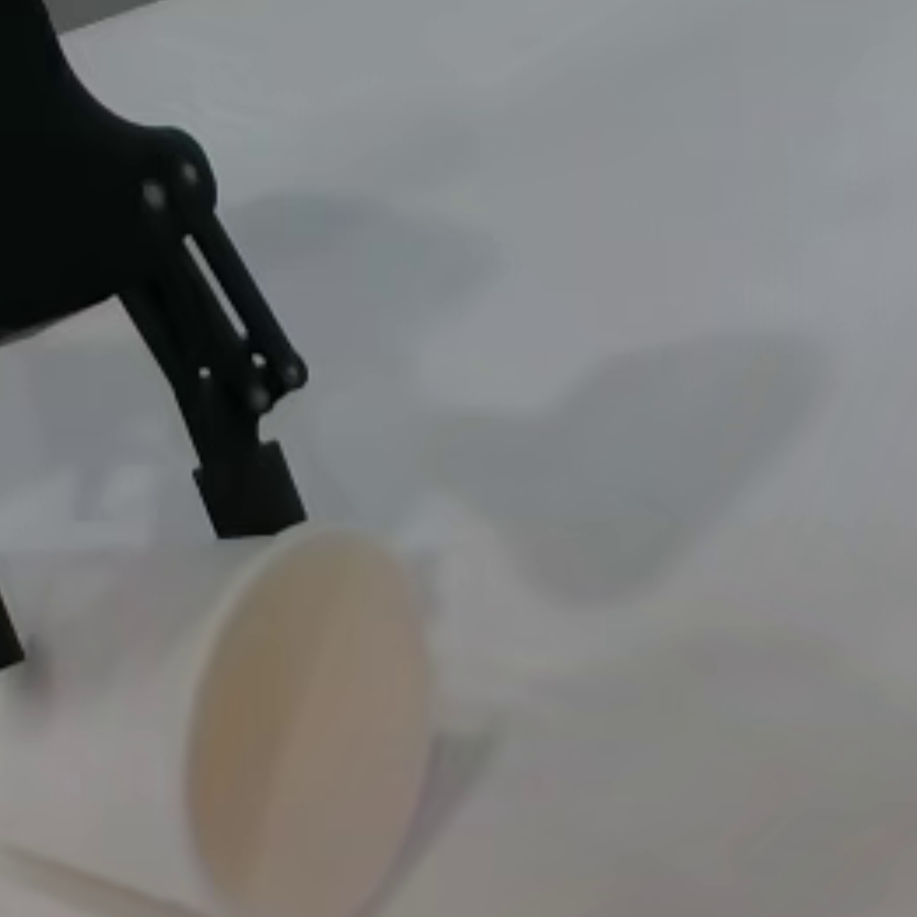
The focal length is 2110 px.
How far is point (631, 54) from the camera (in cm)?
63.8
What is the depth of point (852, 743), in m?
0.387
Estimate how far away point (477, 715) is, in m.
0.412
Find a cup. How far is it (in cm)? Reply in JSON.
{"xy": [204, 740], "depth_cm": 33.6}
